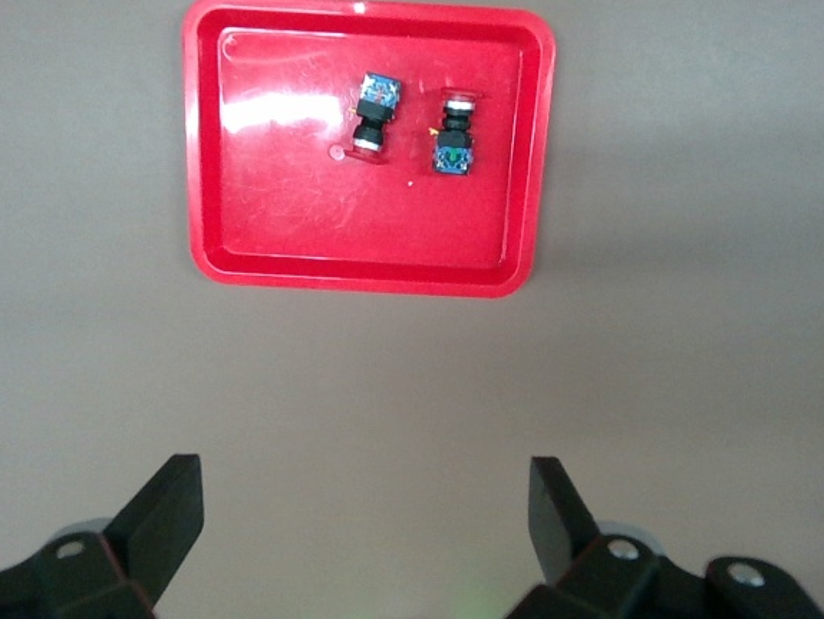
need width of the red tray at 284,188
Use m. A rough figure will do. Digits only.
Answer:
0.33
